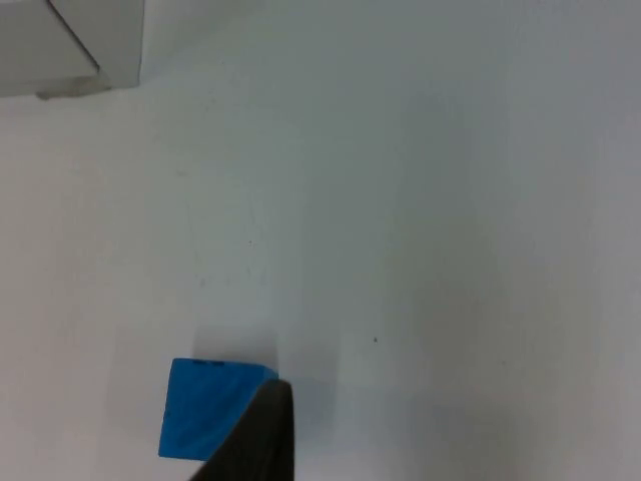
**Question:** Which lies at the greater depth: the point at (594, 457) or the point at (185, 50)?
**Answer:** point at (185, 50)

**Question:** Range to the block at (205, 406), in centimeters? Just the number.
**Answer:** 31.0

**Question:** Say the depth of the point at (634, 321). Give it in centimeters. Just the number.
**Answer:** 35.0

